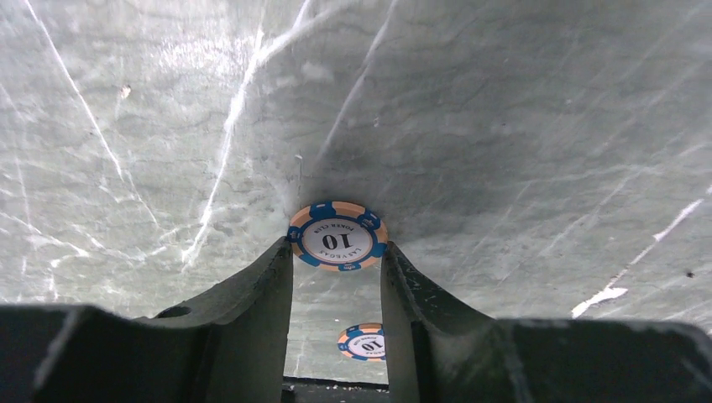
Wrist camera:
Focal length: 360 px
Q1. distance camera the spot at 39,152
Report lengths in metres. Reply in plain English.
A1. Measured from the camera, the spot at 39,152 is 0.125 metres away.

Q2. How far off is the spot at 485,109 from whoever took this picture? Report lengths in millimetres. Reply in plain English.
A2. The estimated depth of the spot at 485,109 from the camera is 111 millimetres.

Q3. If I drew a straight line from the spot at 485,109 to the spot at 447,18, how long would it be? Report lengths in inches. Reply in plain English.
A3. The spot at 485,109 and the spot at 447,18 are 1.2 inches apart.

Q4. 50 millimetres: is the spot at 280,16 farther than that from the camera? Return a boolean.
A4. true

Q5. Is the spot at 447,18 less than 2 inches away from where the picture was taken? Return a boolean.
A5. false

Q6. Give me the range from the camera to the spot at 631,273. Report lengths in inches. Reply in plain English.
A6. The distance from the camera to the spot at 631,273 is 6.5 inches.

